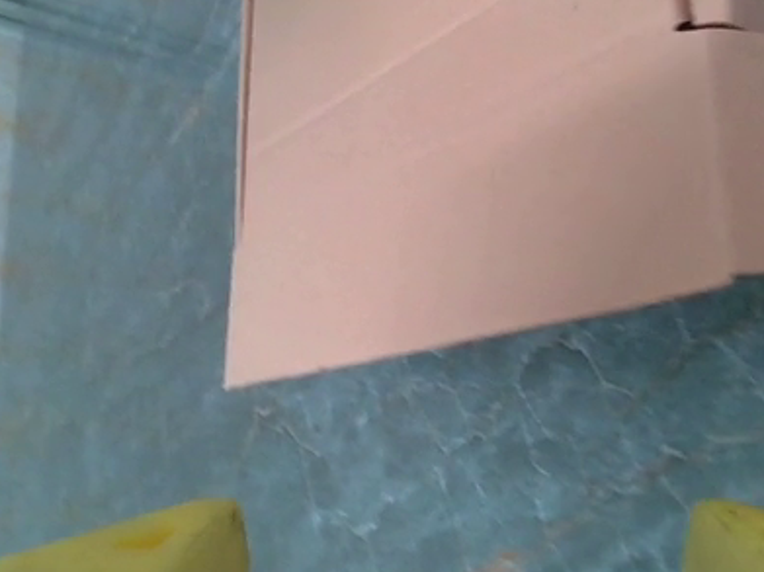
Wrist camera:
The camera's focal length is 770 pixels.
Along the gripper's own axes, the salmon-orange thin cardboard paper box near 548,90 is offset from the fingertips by 14mm right, 39mm up and 62mm forward.
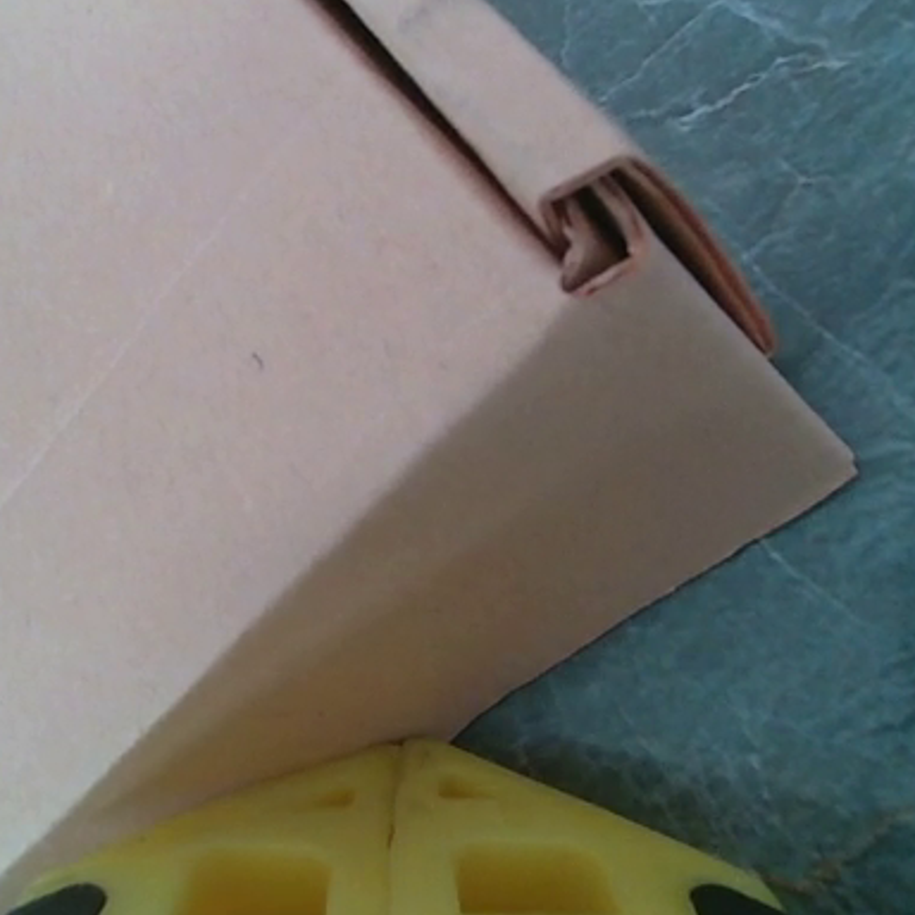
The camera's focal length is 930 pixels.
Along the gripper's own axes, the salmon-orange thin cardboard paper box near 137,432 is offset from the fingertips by 19mm left, 42mm up and 6mm back.
